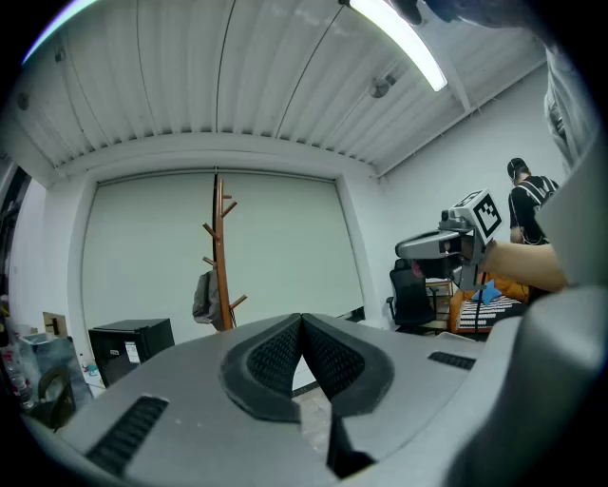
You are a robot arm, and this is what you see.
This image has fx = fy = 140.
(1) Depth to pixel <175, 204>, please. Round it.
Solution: Pixel <175, 204> sits 1.2 metres from the camera.
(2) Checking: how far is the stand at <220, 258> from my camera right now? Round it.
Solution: The range from the camera to the stand at <220, 258> is 0.5 metres.
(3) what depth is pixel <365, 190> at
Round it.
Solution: The z-distance from the camera to pixel <365, 190> is 2.1 metres.
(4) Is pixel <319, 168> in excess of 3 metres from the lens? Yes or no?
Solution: No.
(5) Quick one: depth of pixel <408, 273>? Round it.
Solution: The camera depth at pixel <408, 273> is 1.6 metres.
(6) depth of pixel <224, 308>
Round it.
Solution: The camera depth at pixel <224, 308> is 0.5 metres.
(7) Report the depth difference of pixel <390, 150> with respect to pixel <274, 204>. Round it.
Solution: The additional distance from the camera to pixel <390, 150>, beyond pixel <274, 204>, is 0.3 metres.
